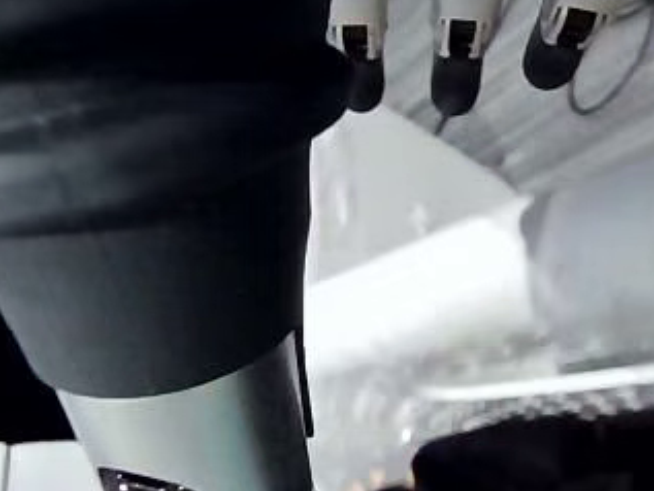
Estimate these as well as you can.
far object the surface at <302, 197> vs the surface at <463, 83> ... the surface at <463, 83>
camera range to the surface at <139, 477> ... 2.6 inches
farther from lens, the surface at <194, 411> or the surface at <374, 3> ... the surface at <374, 3>
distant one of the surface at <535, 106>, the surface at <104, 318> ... the surface at <535, 106>
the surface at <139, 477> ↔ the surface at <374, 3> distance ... 4.4 inches
